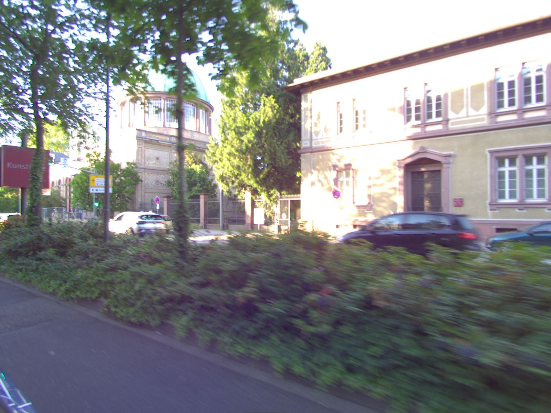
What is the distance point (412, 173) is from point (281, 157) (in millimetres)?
8386

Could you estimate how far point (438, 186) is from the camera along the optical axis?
19820mm

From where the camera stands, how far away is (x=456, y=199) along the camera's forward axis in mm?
18451

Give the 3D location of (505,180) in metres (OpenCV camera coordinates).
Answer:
(11.51, -1.25, 17.43)

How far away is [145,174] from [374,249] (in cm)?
3766

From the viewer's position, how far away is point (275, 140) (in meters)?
24.7

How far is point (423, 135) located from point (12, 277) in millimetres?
19142

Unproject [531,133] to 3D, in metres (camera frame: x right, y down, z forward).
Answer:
(12.25, -3.41, 16.69)

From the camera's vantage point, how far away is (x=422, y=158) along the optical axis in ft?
64.6

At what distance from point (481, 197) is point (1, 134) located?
78.0 feet

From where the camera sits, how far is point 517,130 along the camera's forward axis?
55.8ft

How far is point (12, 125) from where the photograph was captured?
17381 millimetres

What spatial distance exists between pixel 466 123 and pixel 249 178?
13.6 meters

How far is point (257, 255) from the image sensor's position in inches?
504

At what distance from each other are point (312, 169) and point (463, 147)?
9.10 m

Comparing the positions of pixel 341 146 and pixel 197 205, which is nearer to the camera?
pixel 341 146

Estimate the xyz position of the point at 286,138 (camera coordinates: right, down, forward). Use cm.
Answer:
(79, -483, 2500)

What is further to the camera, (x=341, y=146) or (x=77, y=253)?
(x=341, y=146)

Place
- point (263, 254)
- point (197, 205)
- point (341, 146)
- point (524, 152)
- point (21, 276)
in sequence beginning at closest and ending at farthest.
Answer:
point (21, 276), point (263, 254), point (524, 152), point (341, 146), point (197, 205)

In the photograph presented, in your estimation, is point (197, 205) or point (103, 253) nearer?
point (103, 253)

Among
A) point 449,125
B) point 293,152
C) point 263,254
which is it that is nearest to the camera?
point 263,254

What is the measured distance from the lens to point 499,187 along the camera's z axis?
17.6 metres

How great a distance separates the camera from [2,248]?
8.32 metres
